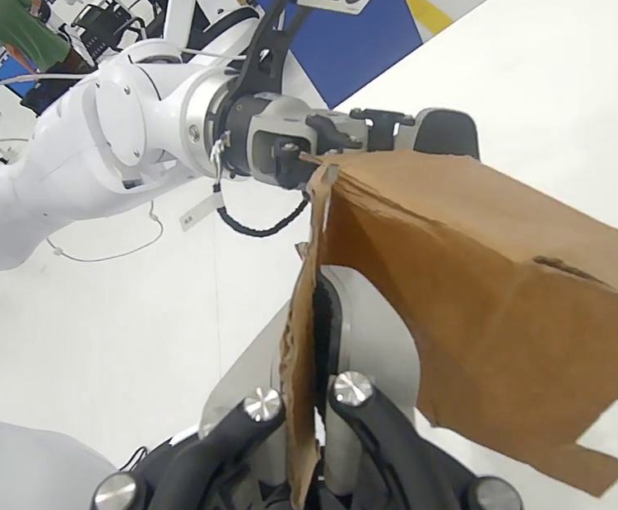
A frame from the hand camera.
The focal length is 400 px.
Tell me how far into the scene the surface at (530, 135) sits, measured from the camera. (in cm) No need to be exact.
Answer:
45 cm
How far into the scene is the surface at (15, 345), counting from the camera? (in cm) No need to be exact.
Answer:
251 cm
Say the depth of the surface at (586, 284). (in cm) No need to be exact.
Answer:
10 cm
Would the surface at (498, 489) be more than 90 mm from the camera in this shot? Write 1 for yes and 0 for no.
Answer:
0
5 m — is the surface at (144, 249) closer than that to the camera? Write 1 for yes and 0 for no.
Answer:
1
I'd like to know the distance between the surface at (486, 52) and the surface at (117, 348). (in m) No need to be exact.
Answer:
1.91 m
